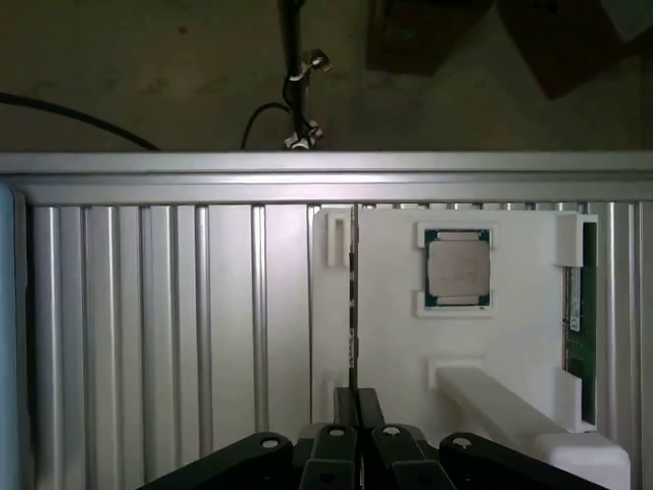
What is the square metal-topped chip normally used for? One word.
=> Computing
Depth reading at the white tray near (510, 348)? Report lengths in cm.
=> The depth is 28.6 centimetres.
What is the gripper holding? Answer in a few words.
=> A thin, dark board seen edge-on
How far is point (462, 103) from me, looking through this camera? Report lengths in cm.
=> Roughly 116.4 centimetres.
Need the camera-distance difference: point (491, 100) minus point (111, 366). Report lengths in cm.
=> By about 89.0 centimetres.
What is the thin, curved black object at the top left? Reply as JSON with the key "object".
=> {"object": "cable"}
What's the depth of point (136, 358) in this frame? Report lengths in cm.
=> Around 28.2 centimetres.
